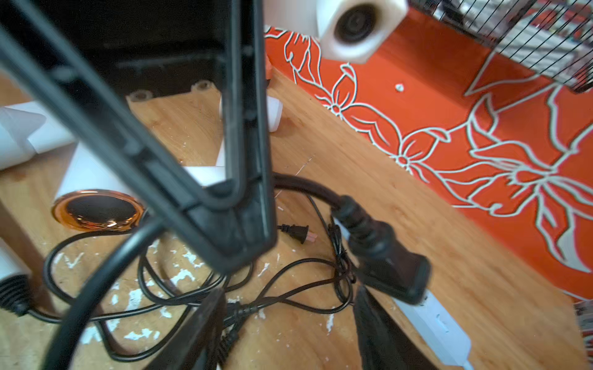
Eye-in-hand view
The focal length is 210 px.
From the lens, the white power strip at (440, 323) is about 28 cm away.
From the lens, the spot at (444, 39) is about 44 cm away.
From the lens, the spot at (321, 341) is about 25 cm away.
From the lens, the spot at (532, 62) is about 30 cm away.
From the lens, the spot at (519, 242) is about 48 cm away.
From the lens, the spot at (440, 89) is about 48 cm away.
